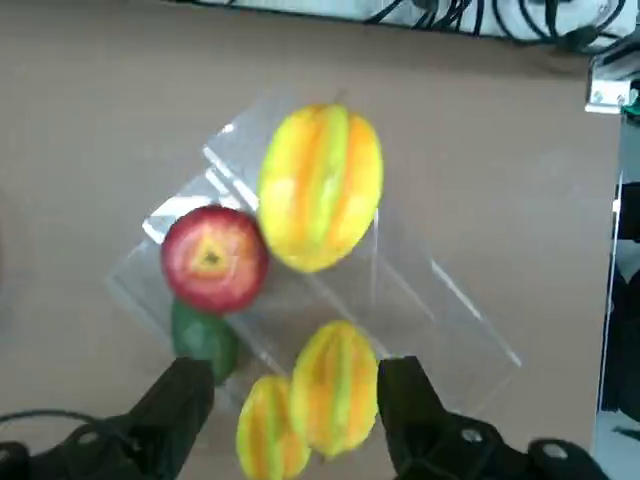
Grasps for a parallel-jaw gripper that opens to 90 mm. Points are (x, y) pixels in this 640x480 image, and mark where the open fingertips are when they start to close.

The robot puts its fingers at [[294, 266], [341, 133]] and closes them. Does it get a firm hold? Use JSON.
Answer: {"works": false, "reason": "too_narrow"}

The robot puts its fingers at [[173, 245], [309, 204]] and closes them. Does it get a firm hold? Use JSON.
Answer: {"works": false, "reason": "finger_hits_object"}

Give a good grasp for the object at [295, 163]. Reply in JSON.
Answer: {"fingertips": [[246, 185], [386, 192]]}

